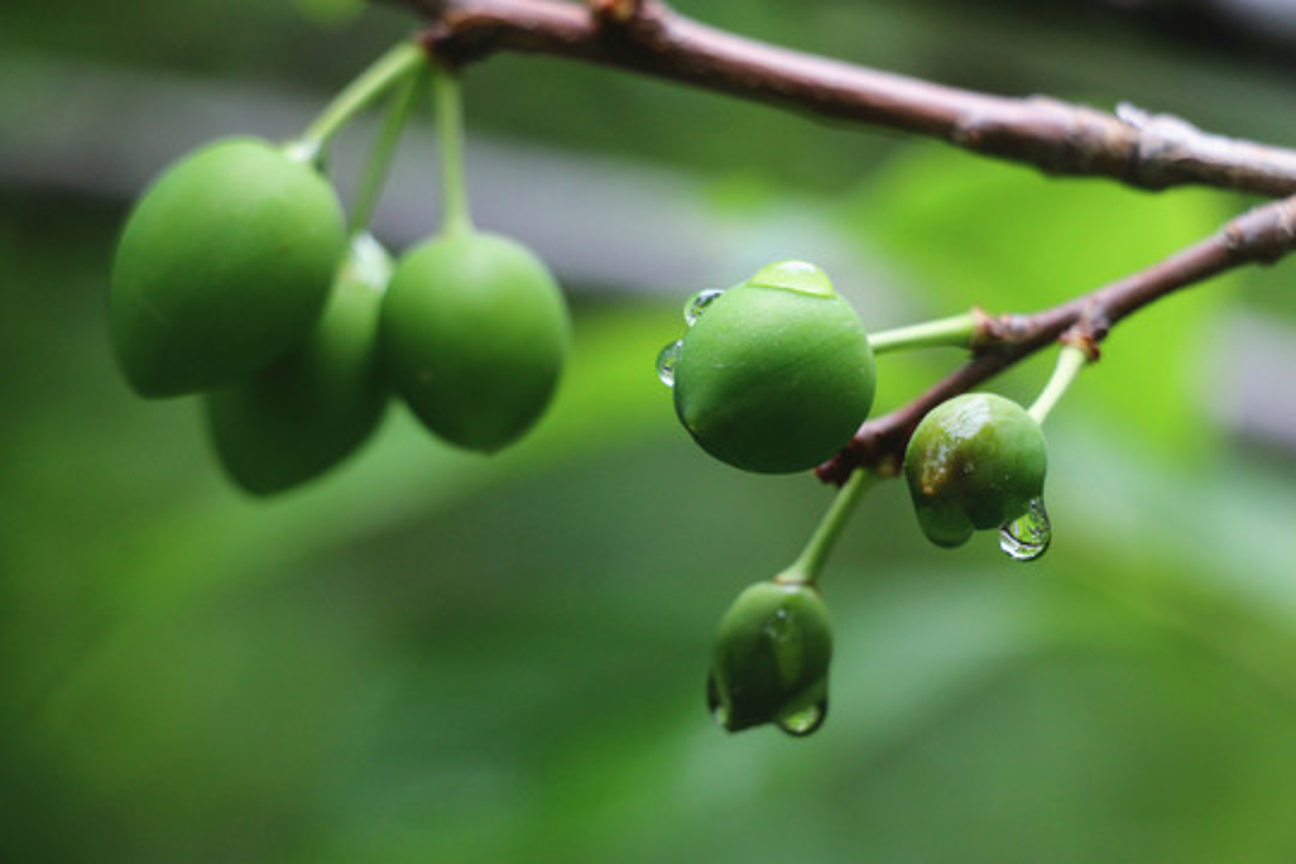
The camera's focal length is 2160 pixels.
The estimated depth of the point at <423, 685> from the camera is 17.6 cm.
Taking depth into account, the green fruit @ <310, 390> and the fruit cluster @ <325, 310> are 0.4 cm apart.
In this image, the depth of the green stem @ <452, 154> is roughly 12.6 cm.
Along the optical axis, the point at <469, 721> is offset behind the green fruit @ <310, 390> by 5.4 cm.
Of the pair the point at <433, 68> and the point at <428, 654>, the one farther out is the point at <428, 654>.
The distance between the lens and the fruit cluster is 11.8 cm.
